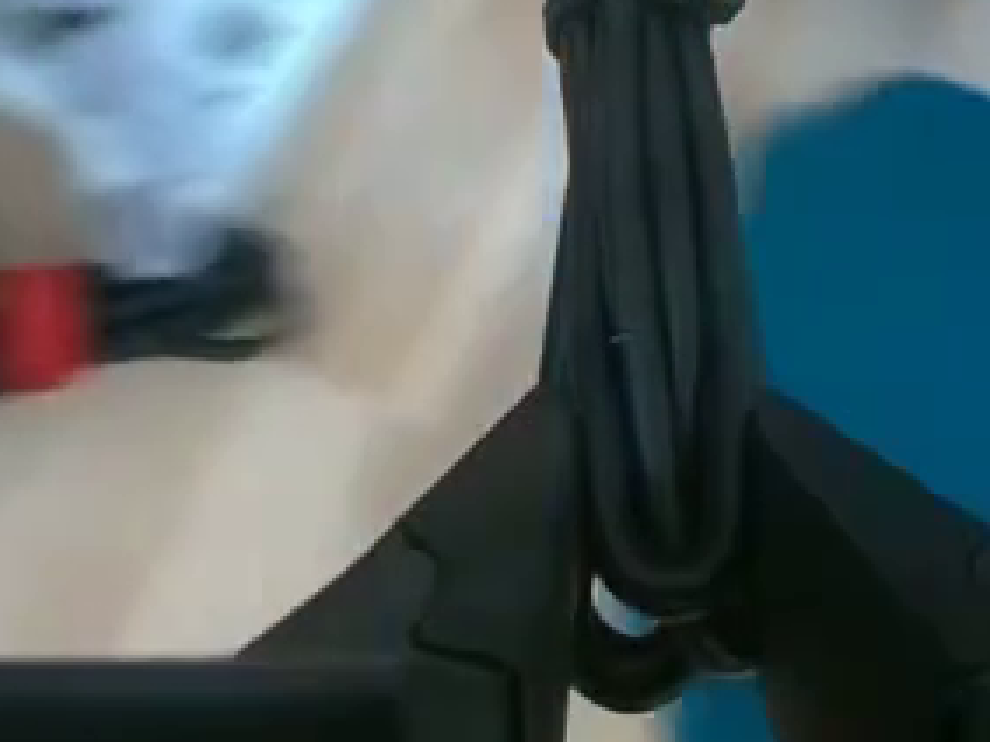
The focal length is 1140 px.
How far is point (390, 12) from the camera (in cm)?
30.0
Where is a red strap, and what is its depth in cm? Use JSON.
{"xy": [40, 295], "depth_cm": 24.5}
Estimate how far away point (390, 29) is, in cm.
30.0
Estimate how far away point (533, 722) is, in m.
0.067
